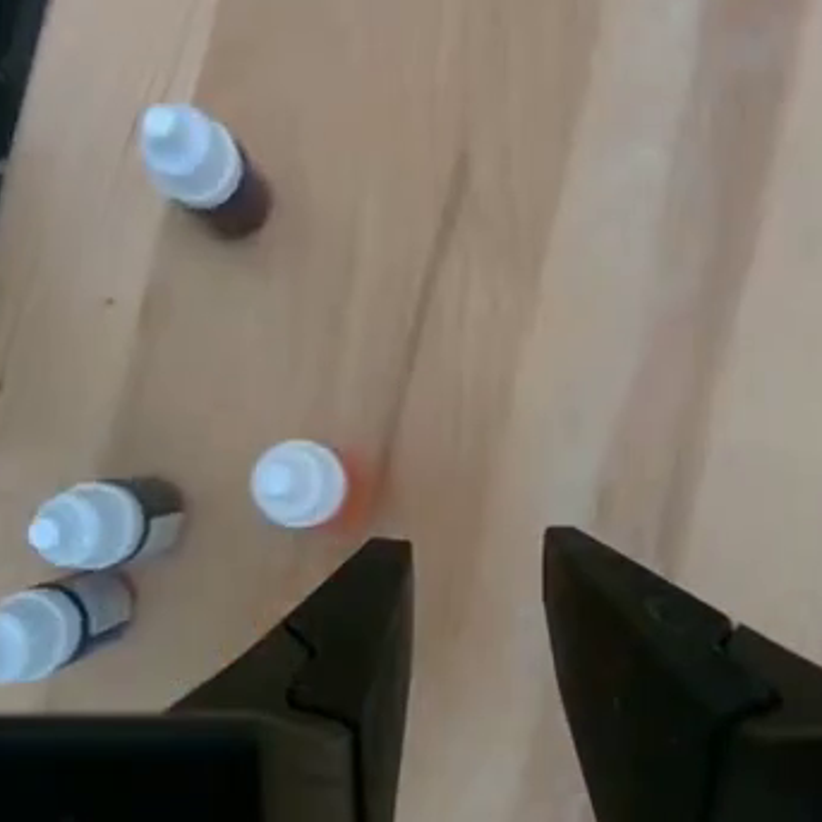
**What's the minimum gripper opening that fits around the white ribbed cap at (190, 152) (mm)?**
24 millimetres.

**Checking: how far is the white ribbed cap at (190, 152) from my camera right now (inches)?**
5.8 inches.

